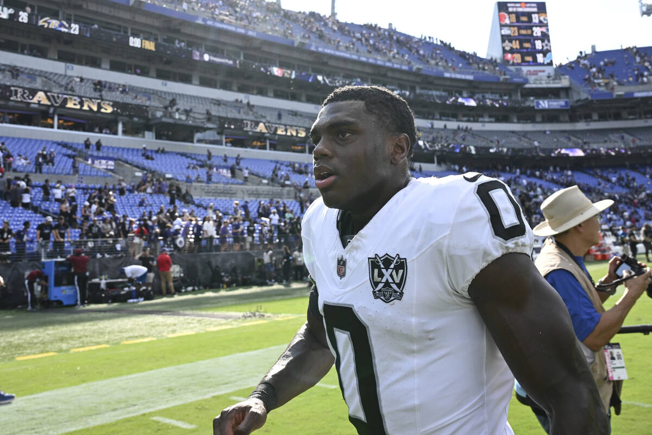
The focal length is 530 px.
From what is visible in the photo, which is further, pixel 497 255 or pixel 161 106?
pixel 161 106

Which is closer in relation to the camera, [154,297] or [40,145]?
[154,297]

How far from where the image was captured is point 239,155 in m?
39.4

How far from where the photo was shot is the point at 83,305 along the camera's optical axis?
1491 cm

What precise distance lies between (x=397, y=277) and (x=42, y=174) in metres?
25.9

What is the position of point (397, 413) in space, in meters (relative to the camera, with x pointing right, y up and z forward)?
(0.20, -0.55, 1.49)

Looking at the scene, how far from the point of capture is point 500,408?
1511 millimetres

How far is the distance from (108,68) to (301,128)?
53.5 ft

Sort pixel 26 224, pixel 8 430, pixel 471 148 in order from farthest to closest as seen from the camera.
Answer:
pixel 471 148, pixel 26 224, pixel 8 430

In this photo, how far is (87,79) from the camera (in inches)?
1480

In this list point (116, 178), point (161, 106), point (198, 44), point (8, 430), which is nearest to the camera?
point (8, 430)

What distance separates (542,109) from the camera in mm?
62594

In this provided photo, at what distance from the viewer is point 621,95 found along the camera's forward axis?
58.5 metres

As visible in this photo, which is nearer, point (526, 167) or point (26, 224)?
point (26, 224)

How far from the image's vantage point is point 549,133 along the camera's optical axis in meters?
61.8

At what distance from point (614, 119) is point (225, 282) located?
59.3 m

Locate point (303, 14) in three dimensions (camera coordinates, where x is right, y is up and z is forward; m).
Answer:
(-2.44, 22.48, 58.16)

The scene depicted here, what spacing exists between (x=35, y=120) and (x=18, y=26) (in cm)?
709

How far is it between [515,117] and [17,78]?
173 ft

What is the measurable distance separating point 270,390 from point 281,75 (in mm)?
48449

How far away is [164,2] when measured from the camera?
43312 mm

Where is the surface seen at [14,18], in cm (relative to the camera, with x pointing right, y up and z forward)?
(-2009, 1282, 3391)

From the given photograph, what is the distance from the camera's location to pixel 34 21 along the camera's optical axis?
34656mm
